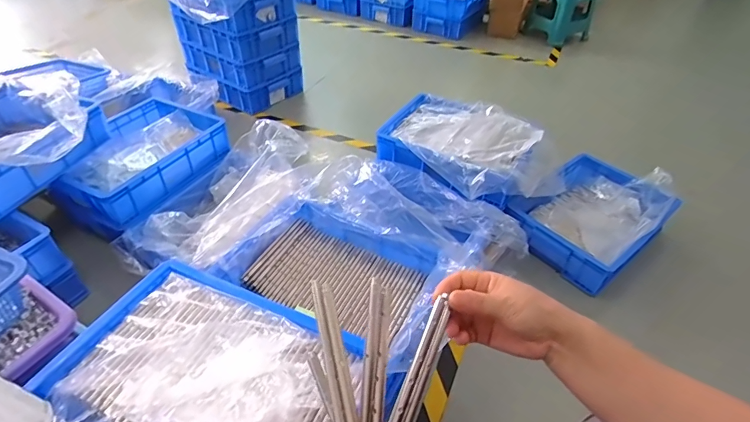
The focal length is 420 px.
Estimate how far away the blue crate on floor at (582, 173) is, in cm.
115.6
